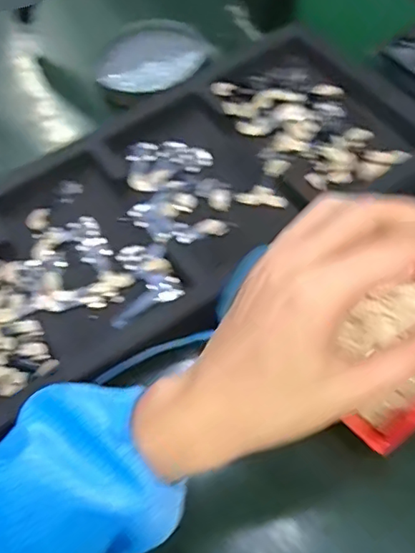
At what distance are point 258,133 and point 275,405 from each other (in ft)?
1.08

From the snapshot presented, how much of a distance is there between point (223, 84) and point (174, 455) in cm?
38.4

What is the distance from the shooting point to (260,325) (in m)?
0.25

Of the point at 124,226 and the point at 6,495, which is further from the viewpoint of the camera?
the point at 124,226

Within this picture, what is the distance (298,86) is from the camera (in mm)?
556

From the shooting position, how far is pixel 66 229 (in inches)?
19.06

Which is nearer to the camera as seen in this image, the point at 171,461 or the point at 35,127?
the point at 171,461

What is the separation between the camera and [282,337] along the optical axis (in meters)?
0.24

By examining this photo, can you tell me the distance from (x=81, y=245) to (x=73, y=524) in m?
0.27

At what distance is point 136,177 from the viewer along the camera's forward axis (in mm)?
513

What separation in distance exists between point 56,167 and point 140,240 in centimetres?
10.9

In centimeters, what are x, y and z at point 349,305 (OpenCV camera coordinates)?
(6.1, 1.3, 24.1)

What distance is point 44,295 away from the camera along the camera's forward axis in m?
0.44

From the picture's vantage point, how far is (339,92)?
531 mm

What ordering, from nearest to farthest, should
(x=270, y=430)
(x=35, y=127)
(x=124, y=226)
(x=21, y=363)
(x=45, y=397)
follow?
1. (x=270, y=430)
2. (x=45, y=397)
3. (x=21, y=363)
4. (x=124, y=226)
5. (x=35, y=127)

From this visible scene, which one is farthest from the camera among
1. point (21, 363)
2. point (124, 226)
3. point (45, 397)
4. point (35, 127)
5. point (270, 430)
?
point (35, 127)

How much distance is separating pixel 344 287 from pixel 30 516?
0.621 feet

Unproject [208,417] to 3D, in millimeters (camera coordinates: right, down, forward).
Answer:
(0, 67, 257)

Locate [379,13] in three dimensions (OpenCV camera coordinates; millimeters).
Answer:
(225, -343, 793)

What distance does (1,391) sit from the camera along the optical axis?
403mm

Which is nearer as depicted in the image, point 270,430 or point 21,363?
point 270,430

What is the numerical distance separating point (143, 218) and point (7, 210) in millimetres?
123

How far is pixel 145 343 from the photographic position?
1.319ft
